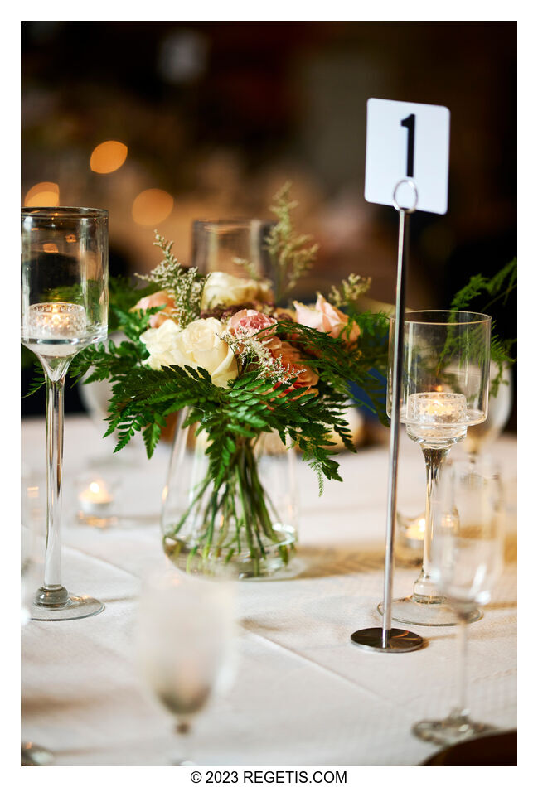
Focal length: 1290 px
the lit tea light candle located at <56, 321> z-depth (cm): 125.9
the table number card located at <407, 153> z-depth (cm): 121.0
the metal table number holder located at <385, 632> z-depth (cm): 121.4
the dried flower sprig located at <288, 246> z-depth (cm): 146.0
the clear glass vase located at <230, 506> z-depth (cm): 138.7
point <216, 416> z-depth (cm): 126.8
